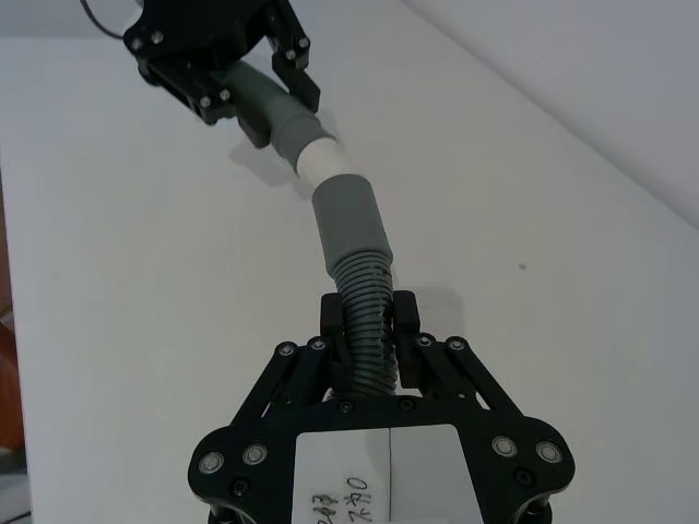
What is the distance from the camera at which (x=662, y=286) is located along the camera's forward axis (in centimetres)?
28.9

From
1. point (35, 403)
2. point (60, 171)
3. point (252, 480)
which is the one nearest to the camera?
point (252, 480)

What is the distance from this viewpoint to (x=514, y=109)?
39.6 centimetres

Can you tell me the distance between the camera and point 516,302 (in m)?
0.283

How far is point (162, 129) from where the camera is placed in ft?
1.243

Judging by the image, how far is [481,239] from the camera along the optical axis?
312 millimetres

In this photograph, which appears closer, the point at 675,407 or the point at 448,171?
the point at 675,407

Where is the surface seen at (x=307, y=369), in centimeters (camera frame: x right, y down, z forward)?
(-1.5, 3.6, 14.3)

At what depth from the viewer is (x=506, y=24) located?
0.428m

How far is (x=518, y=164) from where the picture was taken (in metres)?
0.355

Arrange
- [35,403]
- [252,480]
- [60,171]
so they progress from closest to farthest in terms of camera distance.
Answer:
[252,480] < [35,403] < [60,171]

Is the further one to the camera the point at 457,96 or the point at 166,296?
the point at 457,96

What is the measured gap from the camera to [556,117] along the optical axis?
392 millimetres

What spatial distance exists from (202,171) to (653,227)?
0.353m

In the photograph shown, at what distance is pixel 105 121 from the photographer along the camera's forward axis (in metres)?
0.384

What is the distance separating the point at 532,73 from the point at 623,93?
0.092 meters

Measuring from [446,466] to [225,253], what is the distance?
0.242 m

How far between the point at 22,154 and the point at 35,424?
0.796 ft

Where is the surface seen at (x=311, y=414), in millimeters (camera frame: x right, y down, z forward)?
(-11, 40, 113)

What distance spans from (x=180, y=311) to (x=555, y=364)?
9.36 inches

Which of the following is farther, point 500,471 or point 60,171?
point 60,171

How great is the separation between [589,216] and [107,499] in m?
0.357

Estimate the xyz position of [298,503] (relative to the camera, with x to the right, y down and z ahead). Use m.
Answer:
(-0.011, 0.052, 0.091)
